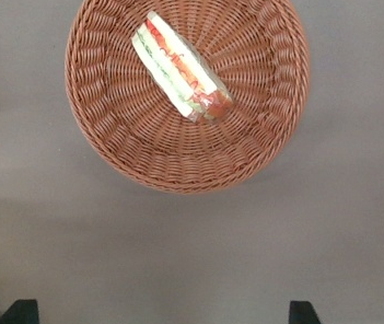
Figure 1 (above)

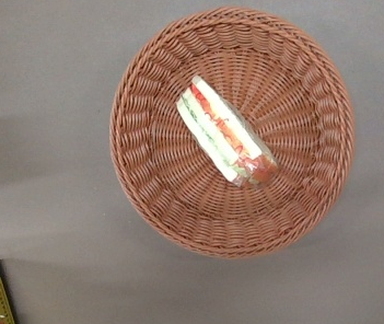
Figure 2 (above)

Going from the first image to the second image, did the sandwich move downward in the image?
yes
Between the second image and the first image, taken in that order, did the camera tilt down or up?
down
